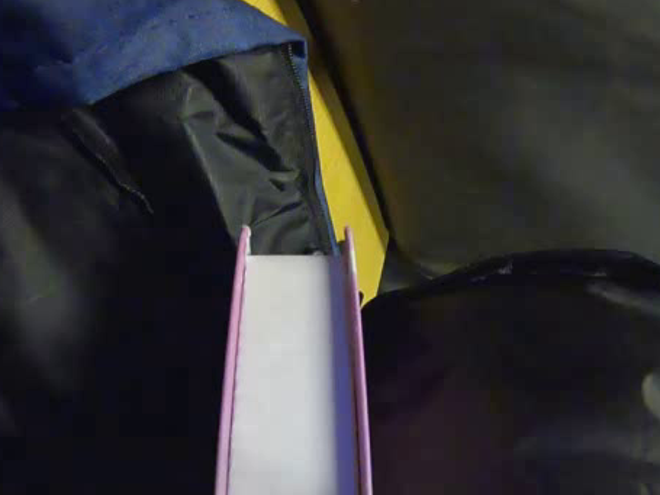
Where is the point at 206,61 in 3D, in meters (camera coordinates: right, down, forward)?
(-0.035, -0.066, 0.128)

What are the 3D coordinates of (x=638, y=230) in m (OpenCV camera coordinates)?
(0.300, -0.036, 0.384)

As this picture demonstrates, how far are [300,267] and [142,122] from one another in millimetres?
75

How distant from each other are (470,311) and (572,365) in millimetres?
49

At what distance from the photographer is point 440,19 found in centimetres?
28.3

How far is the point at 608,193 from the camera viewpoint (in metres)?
0.366

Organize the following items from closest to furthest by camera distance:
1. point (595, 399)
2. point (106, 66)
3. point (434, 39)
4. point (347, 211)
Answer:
point (106, 66) → point (595, 399) → point (434, 39) → point (347, 211)

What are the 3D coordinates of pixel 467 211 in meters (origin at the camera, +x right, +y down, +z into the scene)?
(0.149, -0.049, 0.490)

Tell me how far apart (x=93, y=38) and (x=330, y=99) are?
0.329m

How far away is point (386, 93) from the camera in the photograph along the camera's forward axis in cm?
38.2

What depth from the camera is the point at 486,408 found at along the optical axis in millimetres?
151

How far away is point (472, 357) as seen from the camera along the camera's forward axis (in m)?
0.167

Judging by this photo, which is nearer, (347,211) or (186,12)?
(186,12)

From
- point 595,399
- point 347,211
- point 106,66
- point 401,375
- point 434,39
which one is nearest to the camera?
point 106,66

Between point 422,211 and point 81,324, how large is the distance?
42.9 centimetres

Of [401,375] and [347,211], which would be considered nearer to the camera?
[401,375]

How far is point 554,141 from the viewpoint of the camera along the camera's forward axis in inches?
13.70

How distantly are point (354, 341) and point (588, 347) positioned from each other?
0.097 m

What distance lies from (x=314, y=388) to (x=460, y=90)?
1.046 feet

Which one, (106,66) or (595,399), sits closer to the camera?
(106,66)

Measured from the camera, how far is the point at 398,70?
351mm

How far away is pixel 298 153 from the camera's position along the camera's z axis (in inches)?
6.65

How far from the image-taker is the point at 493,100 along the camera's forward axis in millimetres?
340
